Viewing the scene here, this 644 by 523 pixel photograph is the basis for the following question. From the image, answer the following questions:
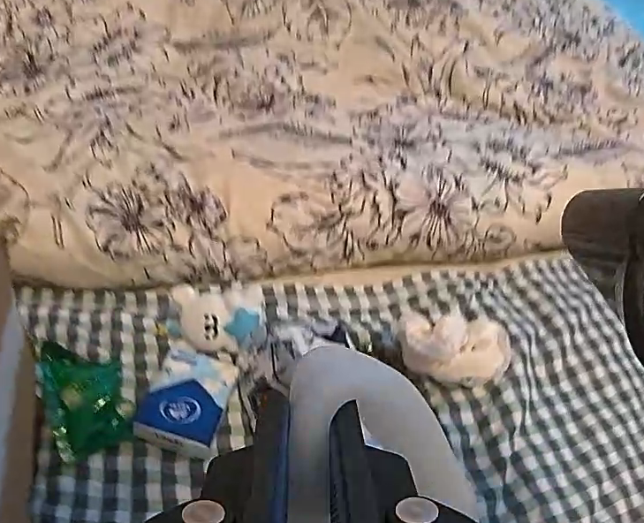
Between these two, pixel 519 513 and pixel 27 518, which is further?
pixel 519 513

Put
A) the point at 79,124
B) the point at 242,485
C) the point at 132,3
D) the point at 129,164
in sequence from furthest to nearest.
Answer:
the point at 132,3 > the point at 79,124 > the point at 129,164 > the point at 242,485

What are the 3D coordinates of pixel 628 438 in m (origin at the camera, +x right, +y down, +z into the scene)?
(0.236, 0.134, 0.355)

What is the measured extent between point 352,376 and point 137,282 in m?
0.340

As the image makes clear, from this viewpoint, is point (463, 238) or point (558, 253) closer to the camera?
point (463, 238)

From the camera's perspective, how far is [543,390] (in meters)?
0.397

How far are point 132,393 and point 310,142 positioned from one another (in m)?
0.269

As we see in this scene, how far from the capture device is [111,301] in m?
0.418

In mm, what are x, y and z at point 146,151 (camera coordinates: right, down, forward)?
(-158, -100, 468)

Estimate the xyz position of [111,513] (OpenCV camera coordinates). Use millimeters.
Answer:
(-120, 145, 274)

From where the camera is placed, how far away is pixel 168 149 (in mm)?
470

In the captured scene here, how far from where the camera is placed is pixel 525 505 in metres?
0.306

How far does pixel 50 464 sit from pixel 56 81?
0.432 metres

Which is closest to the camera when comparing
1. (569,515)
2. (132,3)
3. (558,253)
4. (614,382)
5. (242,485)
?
(242,485)

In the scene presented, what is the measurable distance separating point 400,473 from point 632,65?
811 mm

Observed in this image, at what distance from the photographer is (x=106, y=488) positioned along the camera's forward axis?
0.288 m

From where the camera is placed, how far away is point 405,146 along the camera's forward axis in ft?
1.671

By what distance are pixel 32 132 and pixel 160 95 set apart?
0.143 meters

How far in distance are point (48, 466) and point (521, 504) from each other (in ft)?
0.978

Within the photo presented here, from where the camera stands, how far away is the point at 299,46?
24.03 inches

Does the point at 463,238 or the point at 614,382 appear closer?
the point at 614,382

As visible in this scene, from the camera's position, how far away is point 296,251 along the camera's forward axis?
0.454 meters

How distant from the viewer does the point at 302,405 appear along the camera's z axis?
4.43 inches
